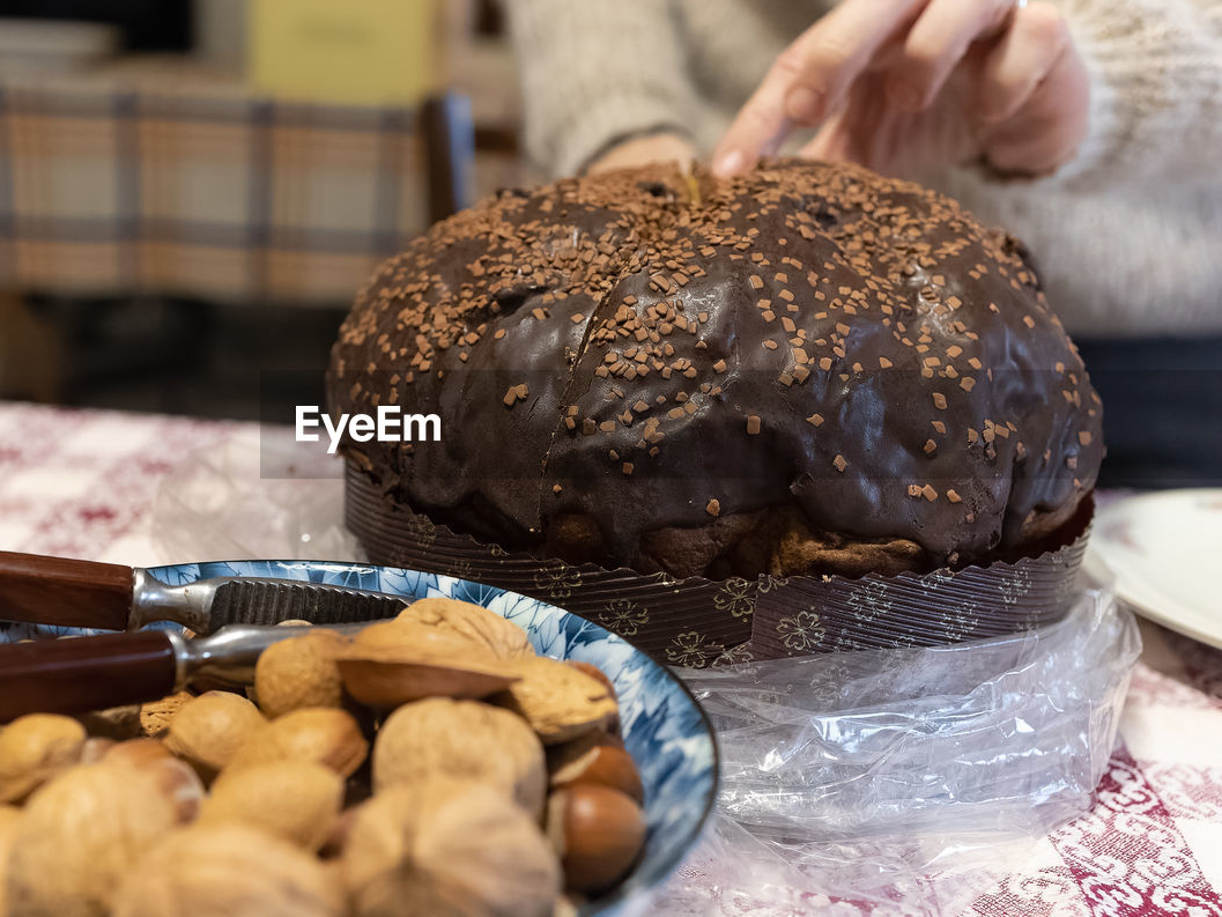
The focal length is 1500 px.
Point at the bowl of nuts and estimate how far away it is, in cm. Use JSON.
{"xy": [293, 776], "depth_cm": 31.9}
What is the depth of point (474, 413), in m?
0.456
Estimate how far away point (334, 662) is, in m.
0.358
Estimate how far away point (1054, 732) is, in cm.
44.4
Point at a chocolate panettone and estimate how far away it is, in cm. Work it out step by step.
Position in the image: (726, 374)
Edge pixels: (335, 350), (1094, 398)
Size in the image = √((1094 − 335)² + (398 − 350)²) = 761 px
Actual size ≈ 22.8 cm
Distance from the camera = focal length × actual size / size in the image = 1500 × 22.8 / 761 = 44.9 cm
